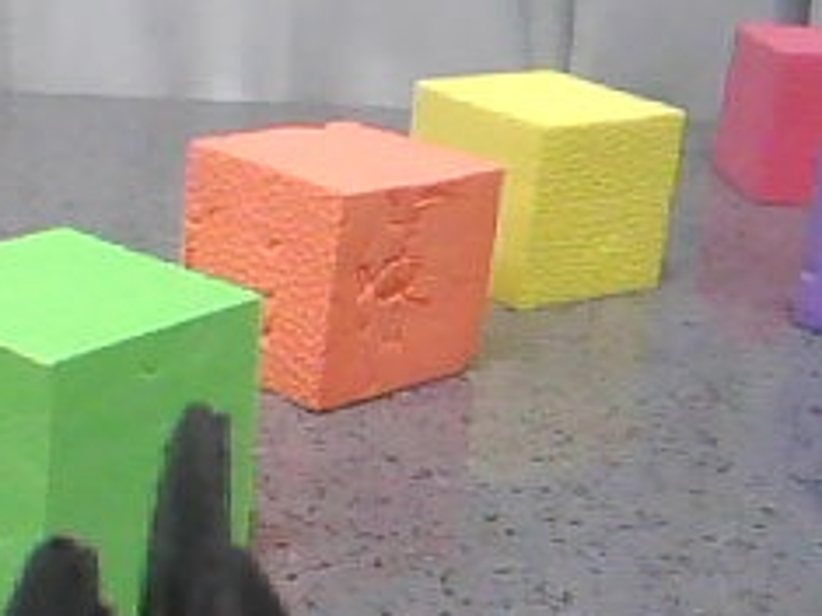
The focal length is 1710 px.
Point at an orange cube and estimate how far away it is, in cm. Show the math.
Position in the image: (362, 229)
Edge pixels: (182, 258), (486, 273)
Apparent span = √((486 - 182)² + (273 - 258)²) = 304 px
True span ≈ 8.3 cm
Distance = focal length · true span / apparent span = 1710 · 8.3 / 304 = 46.7 cm
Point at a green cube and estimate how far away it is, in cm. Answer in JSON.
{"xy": [29, 369], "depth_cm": 31.0}
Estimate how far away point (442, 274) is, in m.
0.460
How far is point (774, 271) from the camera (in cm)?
58.7
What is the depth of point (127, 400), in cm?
32.3
